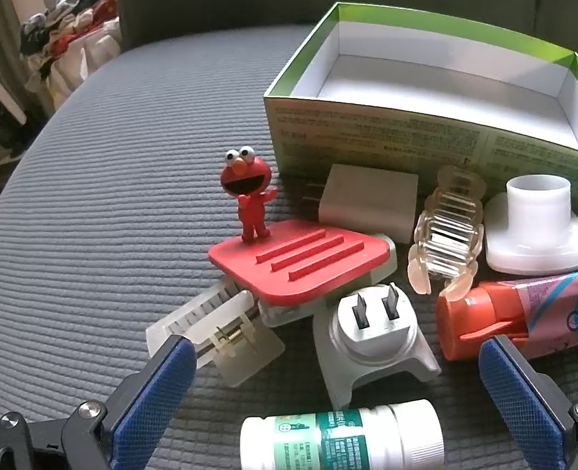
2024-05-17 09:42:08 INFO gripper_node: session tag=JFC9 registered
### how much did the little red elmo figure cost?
i can't tell what the elmo figure cost from a photo.

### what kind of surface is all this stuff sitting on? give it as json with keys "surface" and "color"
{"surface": "ribbed fabric, like a cushioned seat", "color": "grey"}

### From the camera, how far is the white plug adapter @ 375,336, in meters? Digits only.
0.121

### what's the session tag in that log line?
it's JFC9

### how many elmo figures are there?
there's just one elmo figure.

